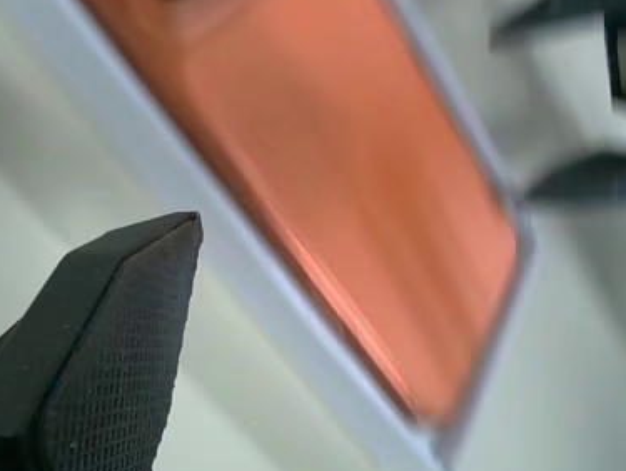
(1) For pixel (431, 79) and pixel (95, 32), which is farther from the camera? Return JSON.
Solution: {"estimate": "pixel (431, 79)"}
(2) Depth estimate for pixel (596, 162), please. (in centimeters) Return JSON.
Solution: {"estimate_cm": 22.3}
(3) From this vantage point, how far off is pixel (184, 314), in centimeters? Return JSON.
Solution: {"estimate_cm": 10.0}
(4) Camera distance of pixel (131, 70), in centimeters? Return JSON.
Solution: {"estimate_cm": 12.4}
